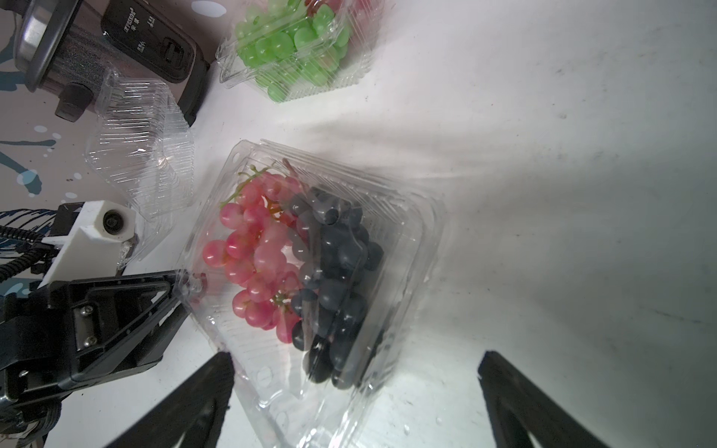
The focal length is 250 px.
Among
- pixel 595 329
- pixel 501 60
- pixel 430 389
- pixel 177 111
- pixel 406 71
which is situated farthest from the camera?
pixel 177 111

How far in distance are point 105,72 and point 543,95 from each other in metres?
0.521

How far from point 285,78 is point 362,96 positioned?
86 millimetres

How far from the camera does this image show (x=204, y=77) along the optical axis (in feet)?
1.492

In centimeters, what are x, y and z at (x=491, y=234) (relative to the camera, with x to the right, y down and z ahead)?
(7.9, 0.7, 14.7)

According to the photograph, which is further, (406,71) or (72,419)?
(72,419)

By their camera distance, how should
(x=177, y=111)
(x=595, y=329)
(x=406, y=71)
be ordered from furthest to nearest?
(x=177, y=111) → (x=406, y=71) → (x=595, y=329)

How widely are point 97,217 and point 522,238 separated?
0.316 m

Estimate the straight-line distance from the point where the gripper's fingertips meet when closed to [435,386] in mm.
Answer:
75

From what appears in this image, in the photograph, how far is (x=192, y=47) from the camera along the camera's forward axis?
424mm

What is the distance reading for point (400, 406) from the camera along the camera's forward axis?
150 millimetres

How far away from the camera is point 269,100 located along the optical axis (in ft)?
1.067

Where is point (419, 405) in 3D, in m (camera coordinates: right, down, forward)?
(0.036, 0.099, 0.145)

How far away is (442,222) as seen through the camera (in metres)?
0.164

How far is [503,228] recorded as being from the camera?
145mm

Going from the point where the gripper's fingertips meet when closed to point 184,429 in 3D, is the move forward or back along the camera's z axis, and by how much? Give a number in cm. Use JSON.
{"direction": "back", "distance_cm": 2.5}

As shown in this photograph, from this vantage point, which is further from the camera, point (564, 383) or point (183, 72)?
point (183, 72)

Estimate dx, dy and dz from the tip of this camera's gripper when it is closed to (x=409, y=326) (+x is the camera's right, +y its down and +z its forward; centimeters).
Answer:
(3.3, 1.1, 6.4)

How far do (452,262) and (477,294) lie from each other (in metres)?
0.022

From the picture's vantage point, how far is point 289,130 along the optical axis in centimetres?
28.2

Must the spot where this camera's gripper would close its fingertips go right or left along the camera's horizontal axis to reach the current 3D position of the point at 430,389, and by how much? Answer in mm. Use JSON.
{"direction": "right", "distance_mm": 42}

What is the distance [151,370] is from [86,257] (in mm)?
181

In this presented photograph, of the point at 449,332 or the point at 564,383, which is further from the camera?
the point at 449,332

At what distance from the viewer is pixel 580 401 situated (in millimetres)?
111

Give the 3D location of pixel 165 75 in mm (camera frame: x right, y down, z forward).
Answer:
(-297, -212, 391)

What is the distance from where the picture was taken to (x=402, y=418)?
0.486 feet

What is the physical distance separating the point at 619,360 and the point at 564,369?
0.021 m
